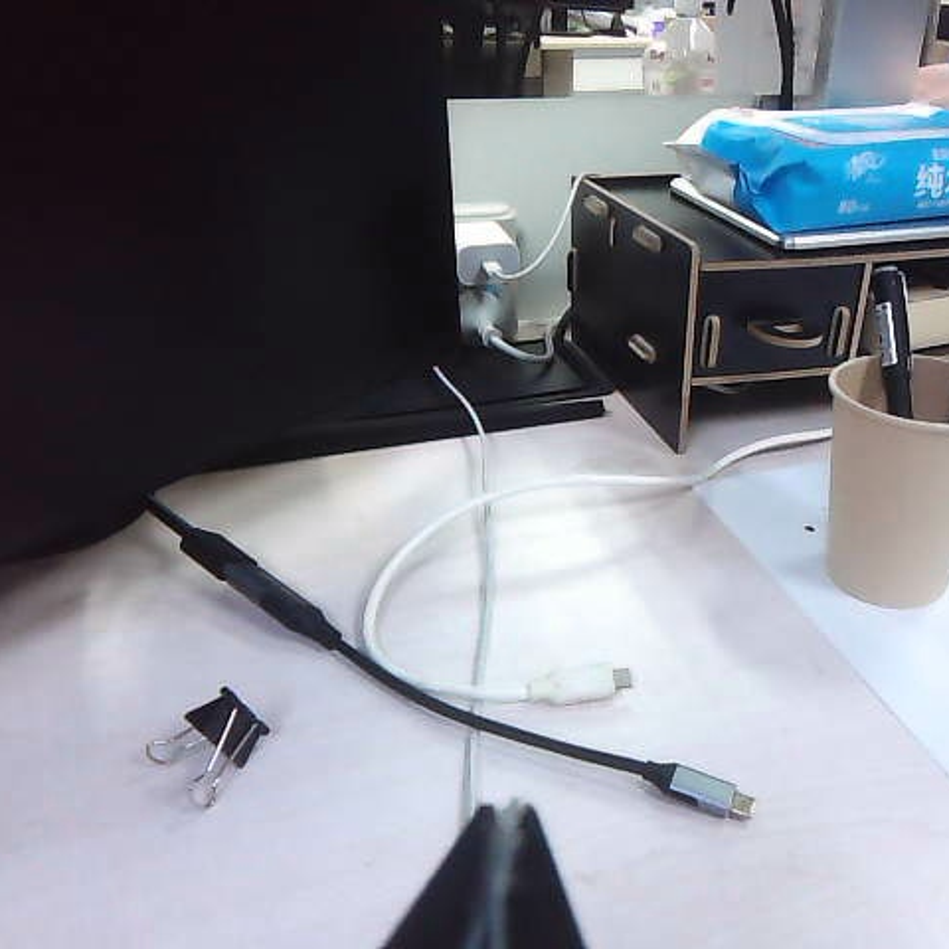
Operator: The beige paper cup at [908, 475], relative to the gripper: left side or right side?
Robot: Right, judging by the image.
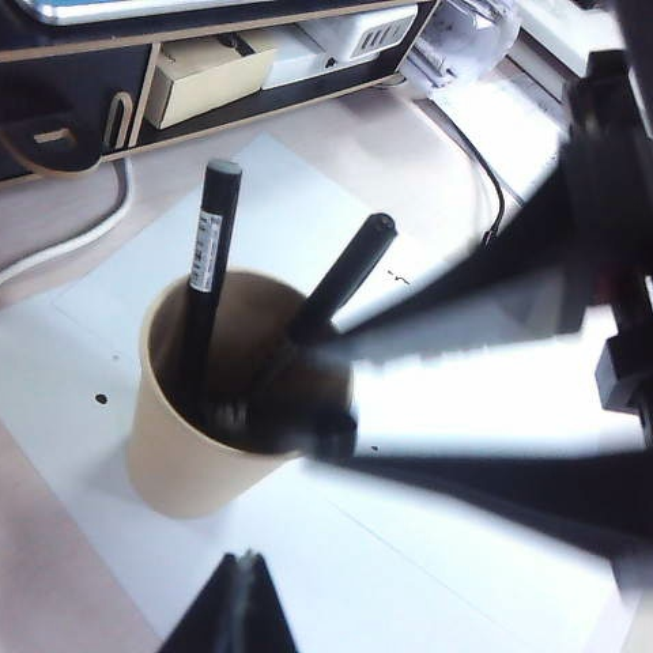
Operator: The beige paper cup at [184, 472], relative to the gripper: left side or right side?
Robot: Left, judging by the image.
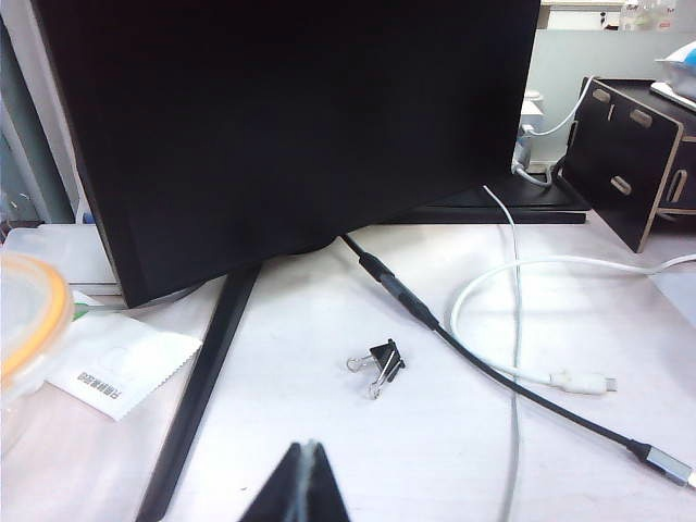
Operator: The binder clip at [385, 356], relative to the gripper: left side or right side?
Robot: Right, judging by the image.
